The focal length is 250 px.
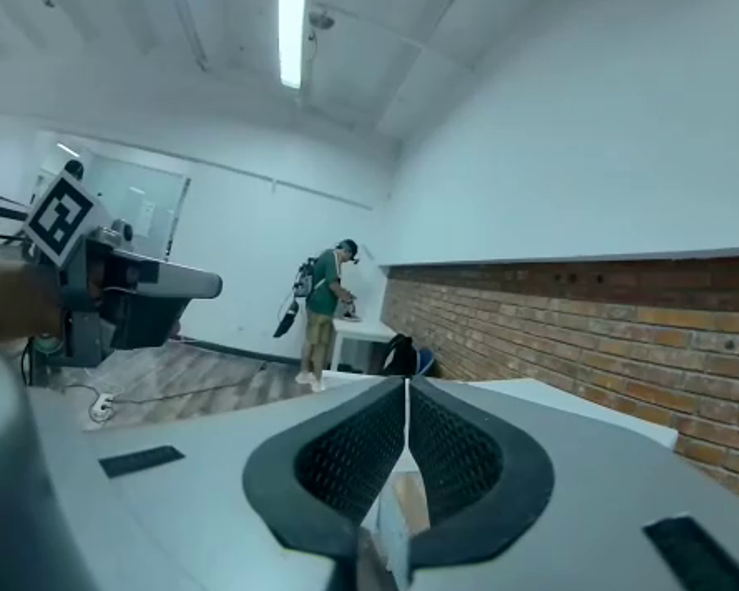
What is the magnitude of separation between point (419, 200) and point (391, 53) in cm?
147.6

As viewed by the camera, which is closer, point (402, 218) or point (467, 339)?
point (467, 339)

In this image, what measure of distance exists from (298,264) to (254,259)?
1.656 ft

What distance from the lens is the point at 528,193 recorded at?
2.969 feet

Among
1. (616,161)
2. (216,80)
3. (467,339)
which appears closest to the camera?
(616,161)

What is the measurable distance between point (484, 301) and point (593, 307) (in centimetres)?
65.4

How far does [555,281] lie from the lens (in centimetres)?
88.5

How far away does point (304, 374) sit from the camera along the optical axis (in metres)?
2.747

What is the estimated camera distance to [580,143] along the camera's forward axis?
2.084 ft

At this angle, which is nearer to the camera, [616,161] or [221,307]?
[616,161]

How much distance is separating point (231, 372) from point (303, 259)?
4.751ft

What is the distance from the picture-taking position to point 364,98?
244.8 centimetres

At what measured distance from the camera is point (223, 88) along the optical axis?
2.453 meters

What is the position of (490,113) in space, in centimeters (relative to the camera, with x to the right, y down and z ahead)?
(74.3, -114.8, 120.9)

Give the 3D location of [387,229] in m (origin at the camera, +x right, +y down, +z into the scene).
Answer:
(0.207, -0.779, 2.926)

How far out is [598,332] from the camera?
0.675 m

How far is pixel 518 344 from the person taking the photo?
1.046 m

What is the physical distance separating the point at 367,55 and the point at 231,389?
3.373 meters

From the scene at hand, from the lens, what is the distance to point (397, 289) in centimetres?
272.8

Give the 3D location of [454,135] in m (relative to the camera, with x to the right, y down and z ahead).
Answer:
(0.643, -1.264, 1.652)

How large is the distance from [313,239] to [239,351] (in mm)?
1573

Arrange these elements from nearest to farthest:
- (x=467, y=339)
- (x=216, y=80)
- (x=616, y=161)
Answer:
(x=616, y=161)
(x=467, y=339)
(x=216, y=80)

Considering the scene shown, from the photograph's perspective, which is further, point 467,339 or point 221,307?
point 221,307
